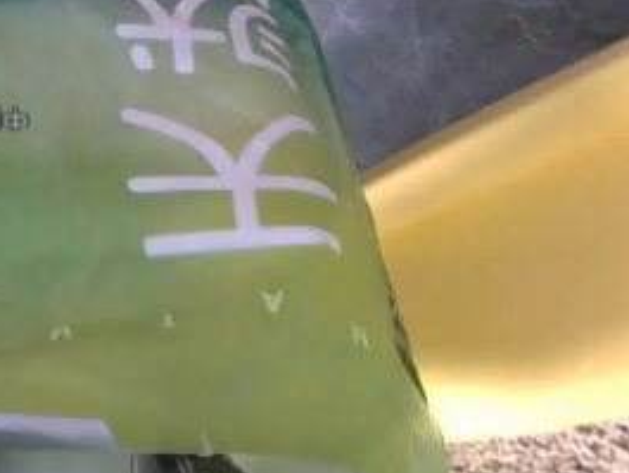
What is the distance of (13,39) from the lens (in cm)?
14.8

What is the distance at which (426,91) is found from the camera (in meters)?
0.311

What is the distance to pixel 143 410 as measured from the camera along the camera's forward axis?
0.401 feet

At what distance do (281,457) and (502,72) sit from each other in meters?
0.198

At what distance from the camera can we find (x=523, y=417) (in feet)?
0.572

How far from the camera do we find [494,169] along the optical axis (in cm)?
21.9

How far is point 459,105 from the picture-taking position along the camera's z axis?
310 millimetres

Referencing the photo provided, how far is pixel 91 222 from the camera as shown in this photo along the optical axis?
135mm

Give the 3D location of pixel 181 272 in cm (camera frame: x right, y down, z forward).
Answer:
(-1.8, 0.5, 13.5)

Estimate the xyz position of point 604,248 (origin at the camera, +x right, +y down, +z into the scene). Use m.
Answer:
(0.045, 0.002, 0.181)

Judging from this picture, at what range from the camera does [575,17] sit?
291 mm

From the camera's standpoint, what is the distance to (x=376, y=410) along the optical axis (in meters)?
0.138

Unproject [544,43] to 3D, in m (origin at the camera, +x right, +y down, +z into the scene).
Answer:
(0.059, -0.051, 0.295)
